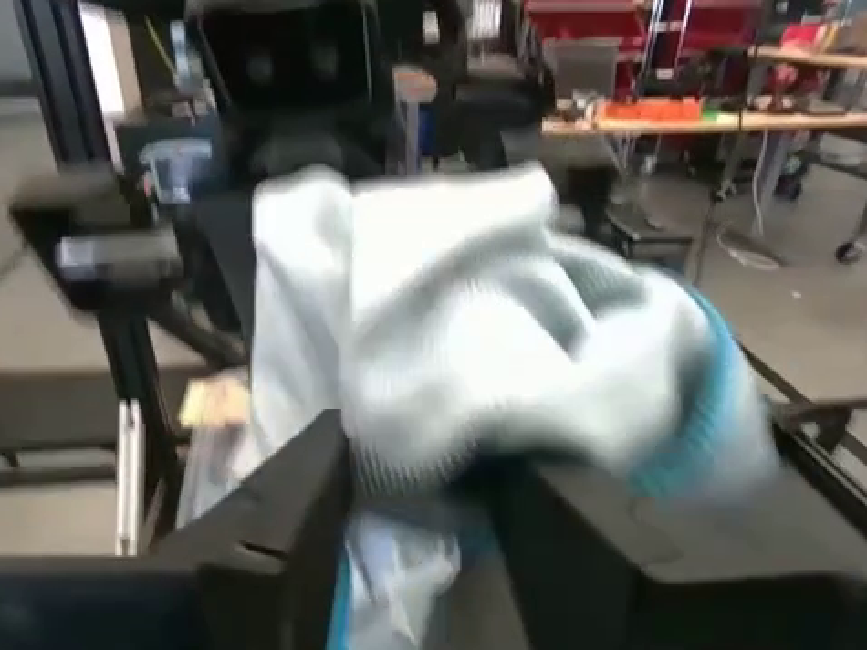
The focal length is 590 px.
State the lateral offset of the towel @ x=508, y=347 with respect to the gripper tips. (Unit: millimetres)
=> 11 to the right
